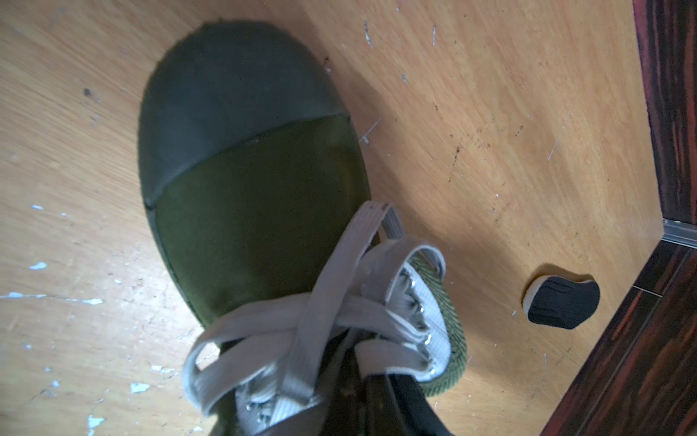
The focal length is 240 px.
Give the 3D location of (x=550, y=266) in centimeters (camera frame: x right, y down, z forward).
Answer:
(25.8, 5.7, 32.3)

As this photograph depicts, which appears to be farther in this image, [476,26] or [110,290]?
[476,26]

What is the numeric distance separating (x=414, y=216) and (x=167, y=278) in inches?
6.58

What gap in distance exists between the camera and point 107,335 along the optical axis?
0.129 meters

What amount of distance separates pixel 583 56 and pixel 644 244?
448 mm

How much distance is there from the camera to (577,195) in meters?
0.303

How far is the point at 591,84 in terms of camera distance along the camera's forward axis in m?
0.254

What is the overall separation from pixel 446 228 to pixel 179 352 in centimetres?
21.1

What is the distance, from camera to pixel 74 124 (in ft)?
0.335

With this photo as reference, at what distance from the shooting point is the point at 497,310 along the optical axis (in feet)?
0.965

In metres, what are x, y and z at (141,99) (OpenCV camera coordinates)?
(-0.095, -0.050, 0.108)

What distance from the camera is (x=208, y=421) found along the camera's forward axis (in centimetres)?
16.9

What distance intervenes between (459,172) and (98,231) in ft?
0.759

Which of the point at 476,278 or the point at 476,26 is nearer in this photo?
the point at 476,26

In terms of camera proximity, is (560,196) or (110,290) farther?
(560,196)

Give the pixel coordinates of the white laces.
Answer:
(301, 332)

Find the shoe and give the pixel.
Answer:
(241, 162)

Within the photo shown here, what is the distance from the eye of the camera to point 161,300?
0.135 meters

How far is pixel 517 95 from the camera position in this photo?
21.0cm
